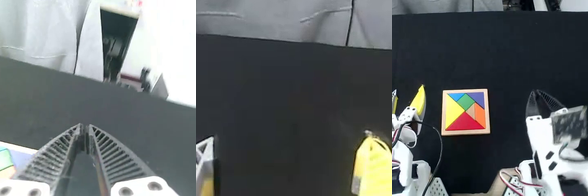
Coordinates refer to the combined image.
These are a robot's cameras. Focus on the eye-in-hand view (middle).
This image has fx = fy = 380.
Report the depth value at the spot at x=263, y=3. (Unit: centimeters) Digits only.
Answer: 51.1
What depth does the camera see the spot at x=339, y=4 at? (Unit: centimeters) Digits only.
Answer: 51.9
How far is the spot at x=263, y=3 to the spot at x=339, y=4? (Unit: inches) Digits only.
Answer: 4.0
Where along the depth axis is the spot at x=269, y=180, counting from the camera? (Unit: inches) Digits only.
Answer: 12.9
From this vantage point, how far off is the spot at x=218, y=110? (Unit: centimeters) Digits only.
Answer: 38.5
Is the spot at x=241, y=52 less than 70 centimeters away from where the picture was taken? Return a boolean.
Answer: True
